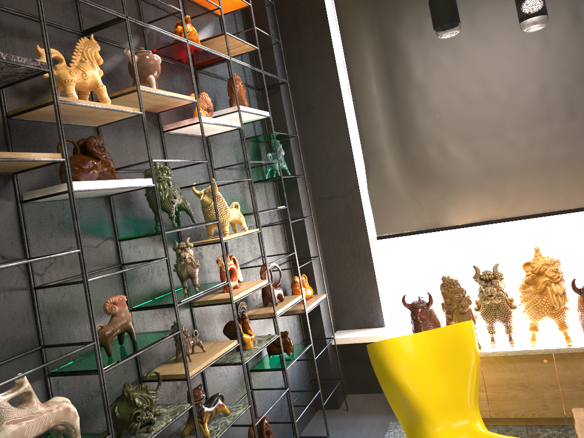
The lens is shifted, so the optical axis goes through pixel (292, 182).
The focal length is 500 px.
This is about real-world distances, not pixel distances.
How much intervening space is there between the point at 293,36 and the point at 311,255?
1939 millimetres

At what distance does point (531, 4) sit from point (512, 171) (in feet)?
6.05

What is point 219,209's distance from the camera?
2917 mm

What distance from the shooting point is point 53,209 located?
209cm

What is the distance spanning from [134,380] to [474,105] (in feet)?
10.2

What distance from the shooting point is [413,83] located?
13.5 ft

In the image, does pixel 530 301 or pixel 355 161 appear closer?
pixel 530 301

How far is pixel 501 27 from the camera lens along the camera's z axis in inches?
153

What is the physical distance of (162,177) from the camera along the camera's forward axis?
2453 mm

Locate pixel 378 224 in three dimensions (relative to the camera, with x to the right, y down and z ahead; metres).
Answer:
(0.73, 0.36, 4.28)

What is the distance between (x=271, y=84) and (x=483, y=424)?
2901 mm

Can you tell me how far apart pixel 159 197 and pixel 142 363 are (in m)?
0.80

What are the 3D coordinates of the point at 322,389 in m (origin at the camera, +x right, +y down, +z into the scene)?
(0.25, 1.72, 4.20)

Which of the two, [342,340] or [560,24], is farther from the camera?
[342,340]

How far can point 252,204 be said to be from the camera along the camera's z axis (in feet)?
12.4

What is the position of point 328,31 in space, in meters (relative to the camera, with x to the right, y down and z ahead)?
(0.32, -1.31, 4.38)

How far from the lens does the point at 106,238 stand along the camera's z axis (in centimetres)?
234

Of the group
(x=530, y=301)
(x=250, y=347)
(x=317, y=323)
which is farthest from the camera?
(x=317, y=323)

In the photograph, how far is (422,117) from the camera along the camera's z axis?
4.09 metres

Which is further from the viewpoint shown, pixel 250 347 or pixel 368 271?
pixel 368 271

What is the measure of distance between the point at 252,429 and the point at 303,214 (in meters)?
1.76

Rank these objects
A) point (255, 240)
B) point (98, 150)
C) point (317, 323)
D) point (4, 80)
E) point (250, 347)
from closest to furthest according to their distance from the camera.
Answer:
point (4, 80)
point (98, 150)
point (250, 347)
point (255, 240)
point (317, 323)

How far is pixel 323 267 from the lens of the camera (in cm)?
441
